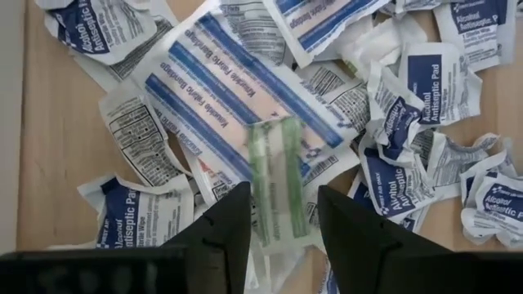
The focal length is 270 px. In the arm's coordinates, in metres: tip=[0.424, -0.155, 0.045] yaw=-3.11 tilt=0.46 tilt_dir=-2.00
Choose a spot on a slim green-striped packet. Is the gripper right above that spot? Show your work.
Slim green-striped packet: at (275, 179)
Spot straight below the gripper: (282, 193)
Gap right in the image ≈ -0.003 m
Gap up in the image ≈ 0.006 m
Image right, in the arm's axes = (cos(yaw), sin(yaw)) = (cos(-3.11), sin(-3.11)) = (-1.000, -0.032)
Image up, in the arm's axes = (-sin(yaw), cos(yaw)) = (0.032, -1.000)
Move = gap right · image right + gap up · image up = -0.003 · (-1.000, -0.032) + 0.006 · (0.032, -1.000) = (0.003, -0.006) m
New position = tip + move = (0.424, -0.155) + (0.003, -0.006) = (0.427, -0.161) m
Length of the move = √(0.003² + (-0.006)²) = 0.007 m
Lined up (within 0.02 m)? 0.007 < 0.02, so yes
